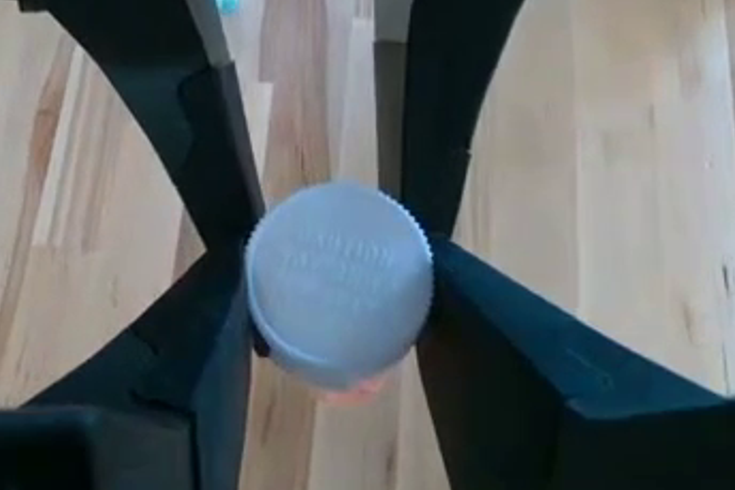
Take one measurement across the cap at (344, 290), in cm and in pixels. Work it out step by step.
Real span: about 2.6 cm
Opposite edges: (296, 193), (384, 369)
Span in pixels = sqrt((384 - 296)^2 + (369 - 193)^2) = 197 px
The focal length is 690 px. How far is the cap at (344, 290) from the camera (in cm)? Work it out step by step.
Distance = focal length * real span / span in pixels = 690 * 2.6 / 197 = 9.1 cm
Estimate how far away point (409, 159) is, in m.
0.113
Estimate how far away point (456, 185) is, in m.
0.114
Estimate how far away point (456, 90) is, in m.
0.109
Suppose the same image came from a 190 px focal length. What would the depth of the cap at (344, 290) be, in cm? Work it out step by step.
Distance = focal length * real span / span in pixels = 190 * 2.6 / 197 = 2.5 cm
